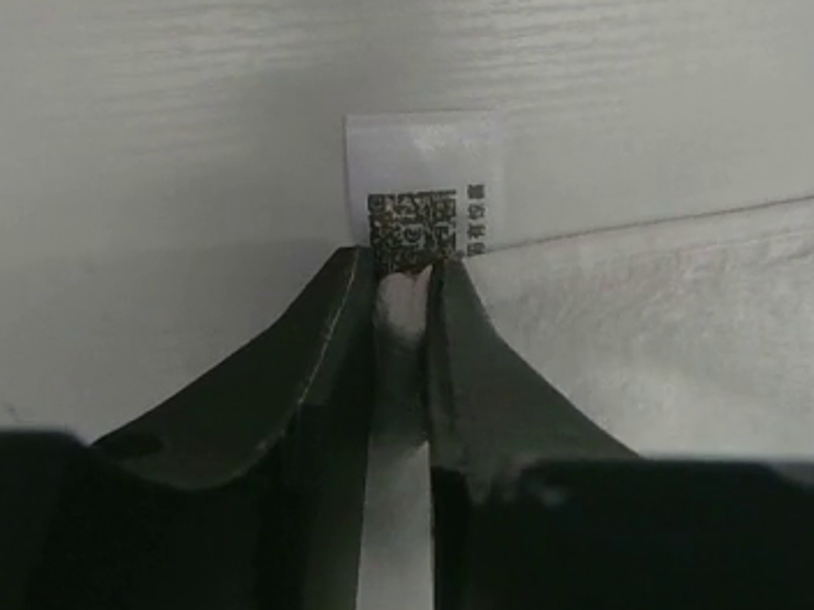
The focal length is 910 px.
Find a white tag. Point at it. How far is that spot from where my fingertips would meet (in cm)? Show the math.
Where the fingertips would meet: pixel (399, 276), depth ≈ 14.9 cm
White tag: pixel (422, 172), depth ≈ 15.0 cm
Ahead = object depth − fingertip depth = 15.0 − 14.9 = 0.1 cm
Right of the fingertips ≈ 0.4 cm
Down from the fingertips ≈ -1.7 cm
Distance = √(ahead² + right² + down²) = √(0.1² + 0.4² + (-1.7)²) = 1.7 cm
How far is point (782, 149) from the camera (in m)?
0.153
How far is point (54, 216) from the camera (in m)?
0.149
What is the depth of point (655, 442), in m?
0.157
